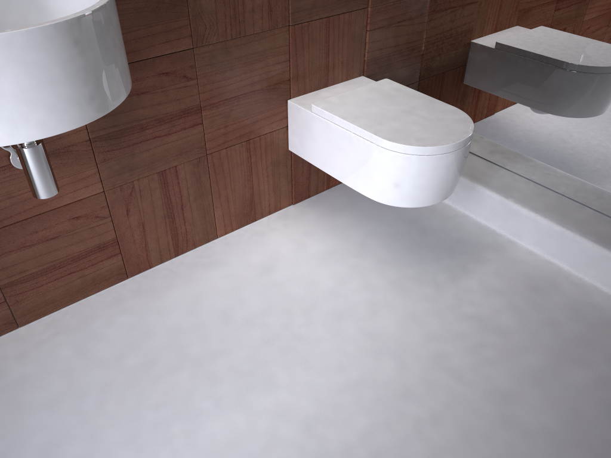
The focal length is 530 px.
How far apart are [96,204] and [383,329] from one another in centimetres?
85

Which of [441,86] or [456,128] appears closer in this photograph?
[456,128]

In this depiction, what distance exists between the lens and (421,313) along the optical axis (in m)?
1.50

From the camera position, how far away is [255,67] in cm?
154

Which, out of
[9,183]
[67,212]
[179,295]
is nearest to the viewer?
[9,183]

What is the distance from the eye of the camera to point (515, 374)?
4.37 feet

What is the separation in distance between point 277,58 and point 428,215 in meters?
0.76

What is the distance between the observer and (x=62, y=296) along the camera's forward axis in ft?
4.89

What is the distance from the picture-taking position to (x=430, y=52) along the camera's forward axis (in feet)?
6.37

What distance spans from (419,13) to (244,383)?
1.38 m

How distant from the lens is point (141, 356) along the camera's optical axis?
1.37 m

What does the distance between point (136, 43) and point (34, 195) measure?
1.45 feet

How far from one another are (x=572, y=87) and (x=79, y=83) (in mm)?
1386

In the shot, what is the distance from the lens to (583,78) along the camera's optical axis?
1.55m

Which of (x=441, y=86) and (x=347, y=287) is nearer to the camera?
(x=347, y=287)

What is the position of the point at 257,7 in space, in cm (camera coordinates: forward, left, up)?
(145, 13, 61)

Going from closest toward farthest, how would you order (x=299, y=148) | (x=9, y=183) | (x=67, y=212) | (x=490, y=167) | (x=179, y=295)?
(x=9, y=183)
(x=67, y=212)
(x=179, y=295)
(x=299, y=148)
(x=490, y=167)

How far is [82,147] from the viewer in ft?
4.33

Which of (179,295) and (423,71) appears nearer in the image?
(179,295)

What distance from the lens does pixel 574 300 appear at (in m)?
1.54

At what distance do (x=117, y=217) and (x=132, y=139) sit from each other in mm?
233

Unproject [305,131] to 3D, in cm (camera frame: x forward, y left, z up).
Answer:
(166, 0, 31)

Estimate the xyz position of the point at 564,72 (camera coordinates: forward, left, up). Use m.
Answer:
(1.58, -0.78, 0.47)
